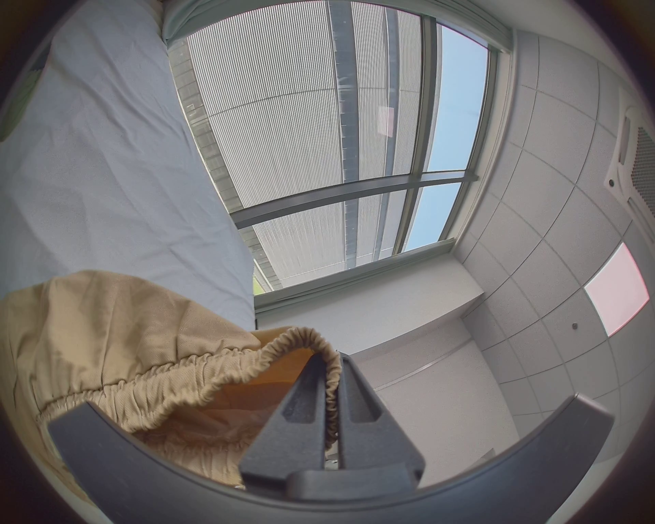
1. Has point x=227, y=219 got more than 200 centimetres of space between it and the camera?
no
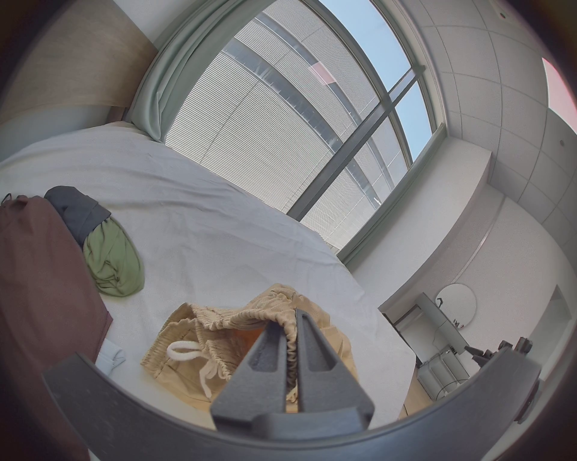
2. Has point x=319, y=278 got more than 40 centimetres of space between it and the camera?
yes
